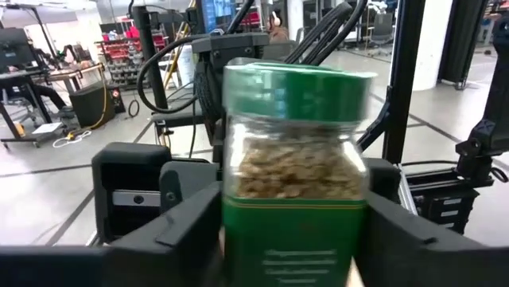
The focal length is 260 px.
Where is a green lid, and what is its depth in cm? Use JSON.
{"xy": [281, 91], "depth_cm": 7.1}
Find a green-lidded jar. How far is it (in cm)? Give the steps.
Position in the image: (296, 178)
Endpoints: (223, 174), (367, 174)
Apparent size = 367 - 223 = 144 px
Actual size ≈ 4.3 cm
Depth = focal length * actual size / apparent size = 260 * 4.3 / 144 = 7.8 cm
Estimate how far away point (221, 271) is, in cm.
9.1
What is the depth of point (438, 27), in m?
3.565
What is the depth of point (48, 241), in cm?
200.2
